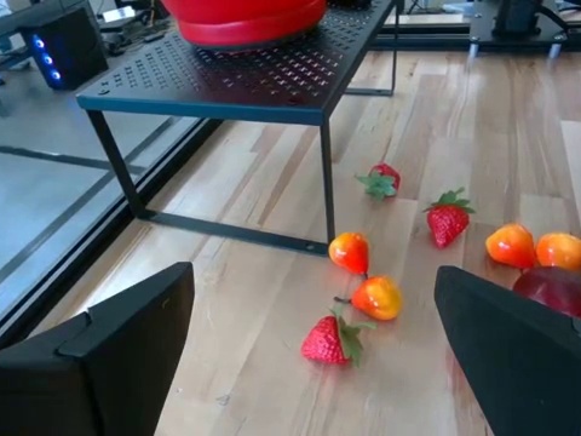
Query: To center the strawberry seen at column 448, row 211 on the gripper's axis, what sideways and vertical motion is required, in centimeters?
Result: 12.6 to the right / 4.7 down
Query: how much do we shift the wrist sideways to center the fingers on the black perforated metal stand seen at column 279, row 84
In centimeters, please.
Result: 1.4 to the left
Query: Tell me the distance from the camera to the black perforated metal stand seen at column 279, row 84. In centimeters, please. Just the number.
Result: 29.0
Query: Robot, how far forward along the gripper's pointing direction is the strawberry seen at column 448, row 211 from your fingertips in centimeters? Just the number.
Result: 21.1
